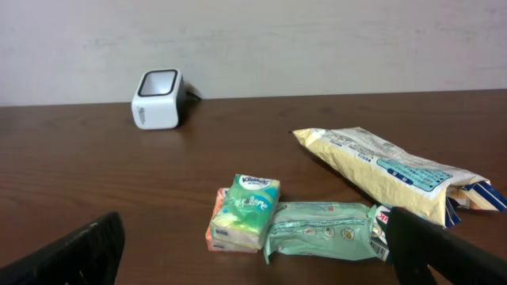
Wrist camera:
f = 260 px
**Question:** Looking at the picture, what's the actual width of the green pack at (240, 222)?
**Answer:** 5.0 cm or so.

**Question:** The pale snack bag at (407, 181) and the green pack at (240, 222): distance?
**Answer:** Straight line: 16.5 cm.

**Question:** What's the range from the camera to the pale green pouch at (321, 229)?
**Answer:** It's about 24.9 cm away.

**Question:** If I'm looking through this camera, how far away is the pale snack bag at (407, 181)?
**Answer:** Around 24.6 cm.

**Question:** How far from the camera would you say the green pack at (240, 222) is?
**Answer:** That's 24.0 cm.

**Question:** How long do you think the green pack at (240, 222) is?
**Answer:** Approximately 7.2 cm.

